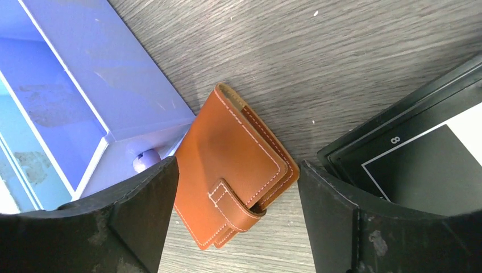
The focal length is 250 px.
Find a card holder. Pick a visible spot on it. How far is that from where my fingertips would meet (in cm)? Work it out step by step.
Where the fingertips would meet: at (237, 165), depth ≈ 14.9 cm
Card holder: at (238, 168), depth ≈ 15.0 cm
Ahead = object depth − fingertip depth = 15.0 − 14.9 = 0.1 cm
Right of the fingertips ≈ 0.1 cm
Down from the fingertips ≈ 0.2 cm
Distance = √(ahead² + right² + down²) = √(0.1² + 0.1² + 0.2²) = 0.2 cm
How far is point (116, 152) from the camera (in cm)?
14.1
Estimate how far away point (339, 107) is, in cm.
13.3
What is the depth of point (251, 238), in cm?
18.8
